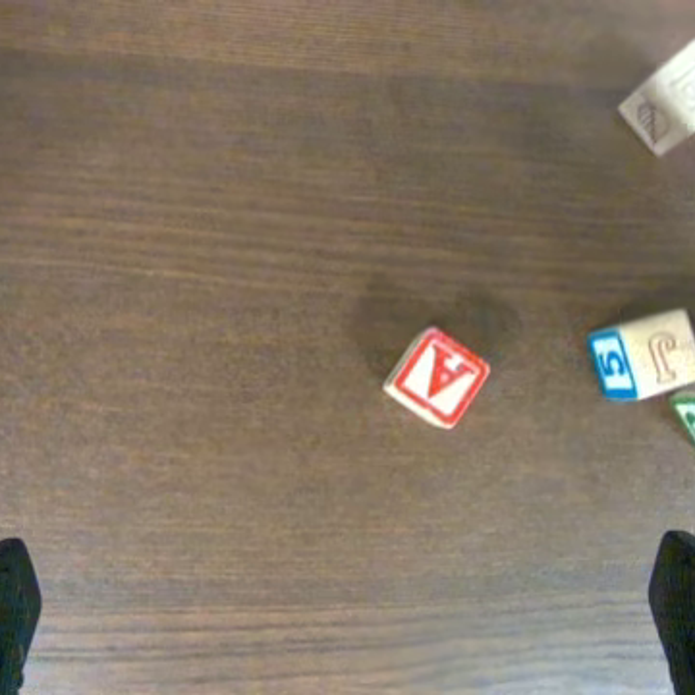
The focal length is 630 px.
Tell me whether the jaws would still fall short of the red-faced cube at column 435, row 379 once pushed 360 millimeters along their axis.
No
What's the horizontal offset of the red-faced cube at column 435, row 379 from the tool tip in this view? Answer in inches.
1.4 inches to the right
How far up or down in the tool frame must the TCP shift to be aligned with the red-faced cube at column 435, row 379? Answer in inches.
1.9 inches down
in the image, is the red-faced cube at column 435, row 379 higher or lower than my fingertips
Higher
